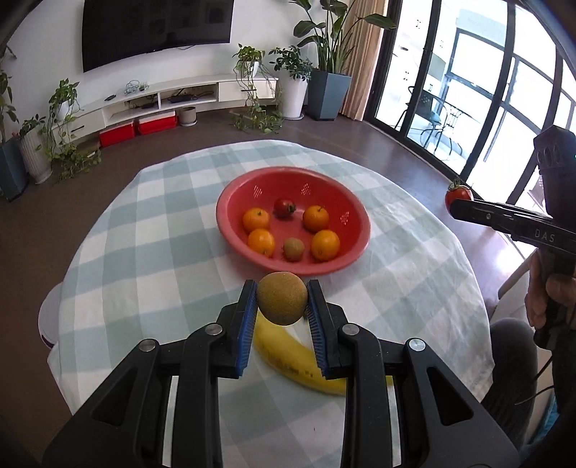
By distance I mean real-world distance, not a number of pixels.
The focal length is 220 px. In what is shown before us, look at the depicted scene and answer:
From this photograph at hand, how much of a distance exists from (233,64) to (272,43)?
47.4 cm

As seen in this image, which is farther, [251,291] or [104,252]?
[104,252]

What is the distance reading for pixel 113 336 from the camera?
7.08 inches

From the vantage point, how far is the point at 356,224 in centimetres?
29.3

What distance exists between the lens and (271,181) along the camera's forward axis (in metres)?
0.343

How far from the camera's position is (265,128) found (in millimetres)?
1782

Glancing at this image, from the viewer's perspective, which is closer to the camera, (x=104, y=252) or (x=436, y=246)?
(x=104, y=252)

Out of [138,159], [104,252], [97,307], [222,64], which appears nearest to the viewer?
[97,307]

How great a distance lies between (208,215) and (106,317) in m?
0.216

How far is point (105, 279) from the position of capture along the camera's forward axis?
0.738 feet

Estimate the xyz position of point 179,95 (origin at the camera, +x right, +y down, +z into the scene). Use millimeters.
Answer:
(-944, -1262, 1623)

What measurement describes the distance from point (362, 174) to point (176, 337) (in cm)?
47.9

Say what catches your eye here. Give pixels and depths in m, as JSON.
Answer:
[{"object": "brown kiwi", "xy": [283, 304], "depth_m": 0.106}, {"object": "banana", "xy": [288, 356], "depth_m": 0.179}, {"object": "pale green checked cloth", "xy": [143, 234], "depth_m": 0.289}, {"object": "red bowl", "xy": [230, 201], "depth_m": 0.287}, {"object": "small tomato", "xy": [284, 208], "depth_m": 0.333}]

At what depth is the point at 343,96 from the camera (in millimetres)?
2074

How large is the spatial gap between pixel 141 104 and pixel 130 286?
7.029ft

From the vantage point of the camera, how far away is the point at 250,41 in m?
1.591

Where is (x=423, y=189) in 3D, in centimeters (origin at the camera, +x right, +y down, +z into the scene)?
(116.8, -34.7, 152.5)

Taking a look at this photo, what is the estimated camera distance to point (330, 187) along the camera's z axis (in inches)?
13.10
